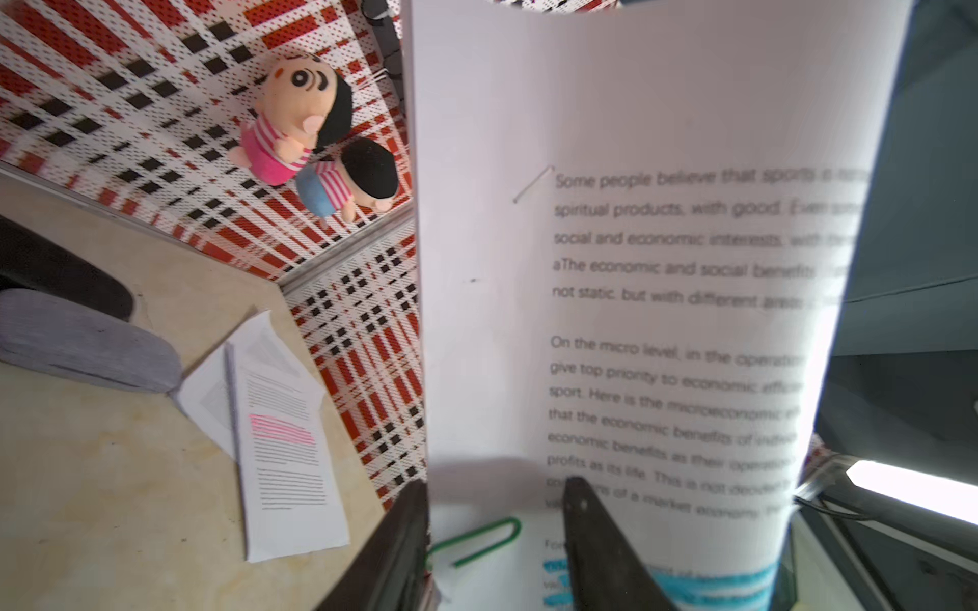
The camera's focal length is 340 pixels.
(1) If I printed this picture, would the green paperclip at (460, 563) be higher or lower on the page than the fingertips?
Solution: Lower.
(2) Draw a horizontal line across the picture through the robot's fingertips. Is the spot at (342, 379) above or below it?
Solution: Above.
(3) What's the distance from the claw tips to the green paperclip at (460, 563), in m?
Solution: 0.019 m.
